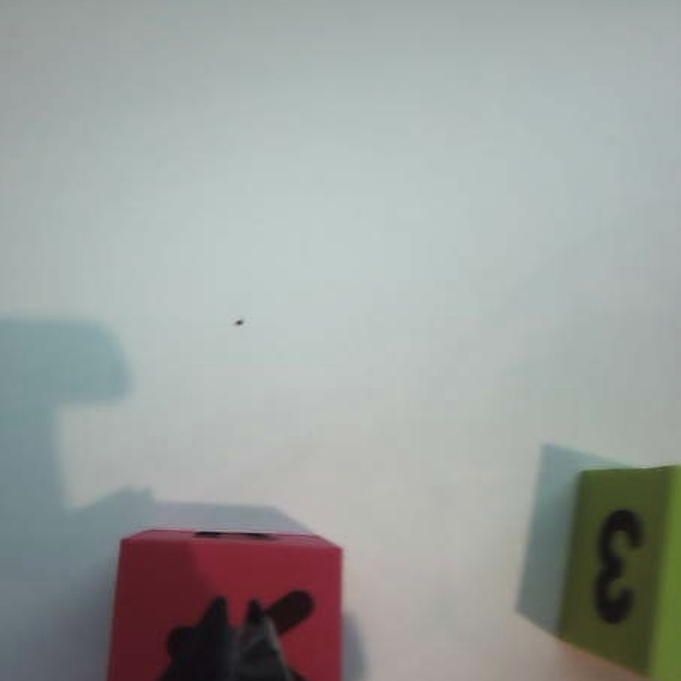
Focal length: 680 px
Input: Camera view: the lime-green block at [669, 571] left or right of the gripper?
Output: Right.
Input: Depth of the lime-green block at [669, 571] from the viewer? No need to be exact. Say it as you would aloud.
Output: Sixteen centimetres.
